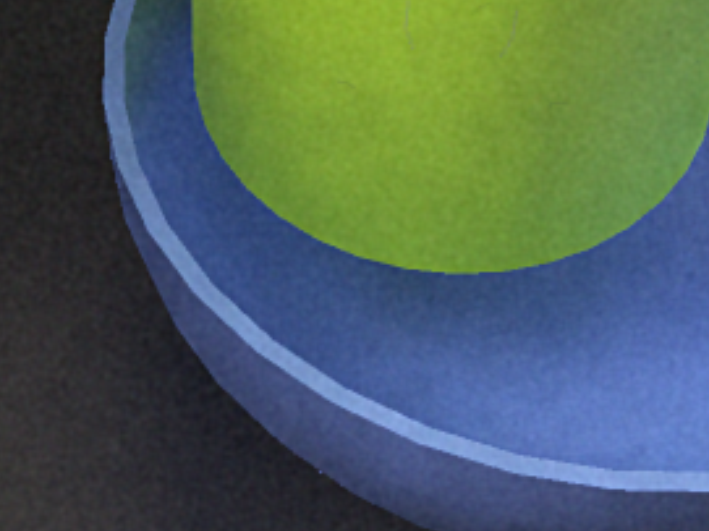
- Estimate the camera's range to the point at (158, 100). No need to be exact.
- 0.39 m
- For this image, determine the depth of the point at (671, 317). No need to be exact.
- 0.41 m
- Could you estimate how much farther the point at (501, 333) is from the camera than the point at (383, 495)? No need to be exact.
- 0.06 m
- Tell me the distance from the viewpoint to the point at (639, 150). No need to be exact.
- 0.36 m
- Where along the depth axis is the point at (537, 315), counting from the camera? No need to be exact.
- 0.41 m
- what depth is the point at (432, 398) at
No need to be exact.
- 0.40 m
